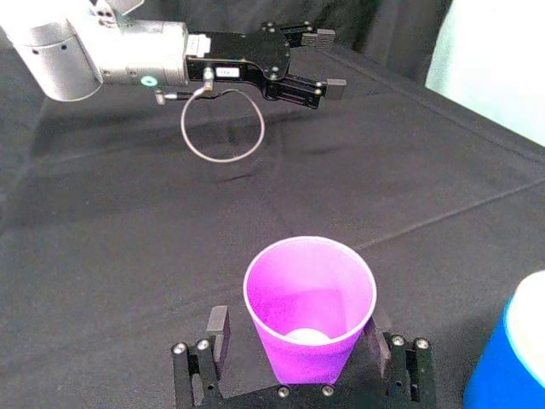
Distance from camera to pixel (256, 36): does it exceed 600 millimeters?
No
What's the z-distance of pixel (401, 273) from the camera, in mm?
Looks like 270 millimeters.
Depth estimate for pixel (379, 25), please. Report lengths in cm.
Roughly 77.6 centimeters from the viewpoint.
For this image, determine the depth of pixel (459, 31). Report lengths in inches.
I'd estimate 30.2 inches.
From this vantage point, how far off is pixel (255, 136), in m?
The camera is 0.439 meters from pixel (255, 136).
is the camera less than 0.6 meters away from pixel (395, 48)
No
